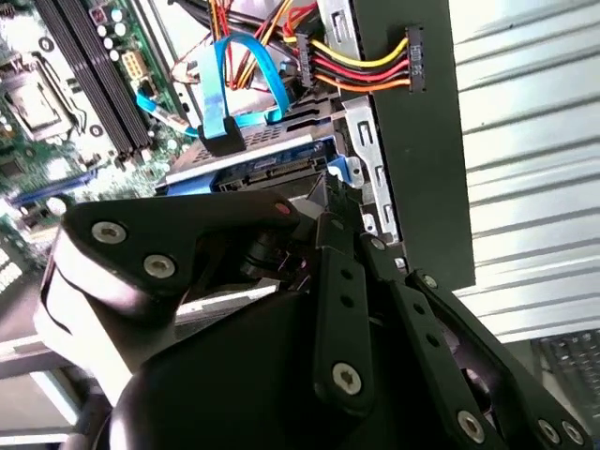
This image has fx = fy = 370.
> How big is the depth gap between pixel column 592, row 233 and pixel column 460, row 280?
18.3 cm
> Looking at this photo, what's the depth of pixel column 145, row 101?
27.8 cm
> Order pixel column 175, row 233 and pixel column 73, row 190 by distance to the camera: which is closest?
pixel column 175, row 233
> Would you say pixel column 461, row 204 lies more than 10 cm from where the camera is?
yes
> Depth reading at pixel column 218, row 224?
9.5 cm
